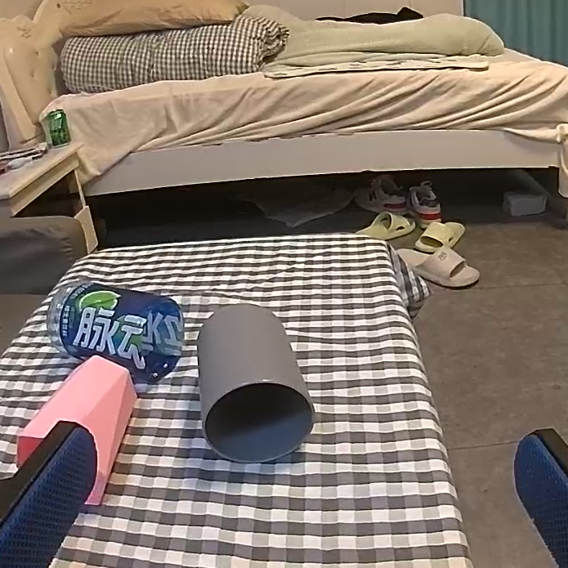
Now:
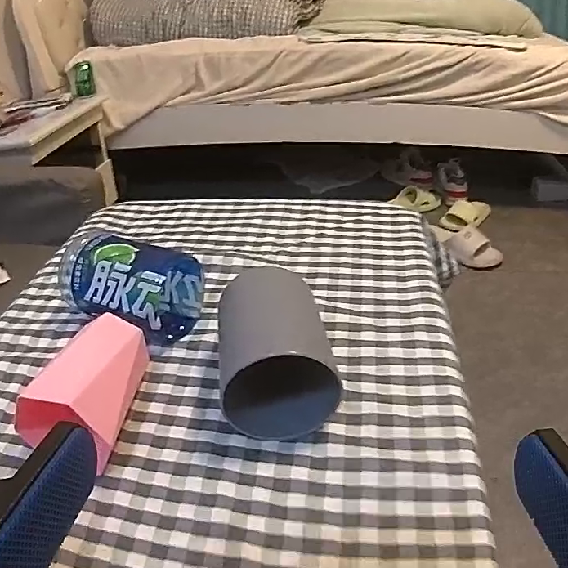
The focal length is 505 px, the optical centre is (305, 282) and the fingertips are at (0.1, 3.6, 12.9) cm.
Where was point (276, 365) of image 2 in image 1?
[251, 393]
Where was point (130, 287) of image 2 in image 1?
[114, 330]
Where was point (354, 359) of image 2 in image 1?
[326, 383]
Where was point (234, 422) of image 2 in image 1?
[217, 448]
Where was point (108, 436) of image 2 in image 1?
[103, 468]
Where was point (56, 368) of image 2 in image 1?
[51, 409]
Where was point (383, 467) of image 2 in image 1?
[358, 480]
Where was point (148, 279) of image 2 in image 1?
[130, 322]
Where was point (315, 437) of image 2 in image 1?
[293, 457]
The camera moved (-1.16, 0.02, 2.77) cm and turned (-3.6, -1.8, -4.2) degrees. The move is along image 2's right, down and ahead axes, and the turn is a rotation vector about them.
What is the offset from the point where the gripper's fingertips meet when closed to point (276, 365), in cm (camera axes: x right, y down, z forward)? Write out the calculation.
Same point in image 1: (251, 393)
Lens distortion: too large to triangulate
Estimated depth ≈ 32.9 cm
Right of the camera = (x - centre x) * depth / focal length = (276 - 305) * 32.9 / 505 = -1.9 cm
Down from the camera = (y - centre y) * depth / focal length = (365 - 282) * 32.9 / 505 = 5.4 cm
From the fingertips = (right, down, depth) - fingertips = (-1.9, 5.4, 32.9) - (0.1, 3.6, 12.9) = (-2.0, 1.8, 20.0) cm
Between the fingers? no
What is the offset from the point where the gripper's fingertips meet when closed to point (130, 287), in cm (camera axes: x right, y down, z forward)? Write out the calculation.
Same point in image 1: (114, 330)
Lens distortion: small
With the camera's turn undone = (114, 330) rotated by (3.6, 1.8, 4.2) degrees = (131, 284)
Parallax in y = 284 - 287 = -3 px, too small to triangulate
Estimated depth ≈ 35.3 cm
Right of the camera ≈ -12.8 cm
Down from the camera ≈ 0.3 cm
From the fingertips = (right, down, depth) - fingertips = (-12.8, 0.3, 35.3) - (0.1, 3.6, 12.9) = (-12.9, -3.3, 22.4) cm
Between the fingers? no
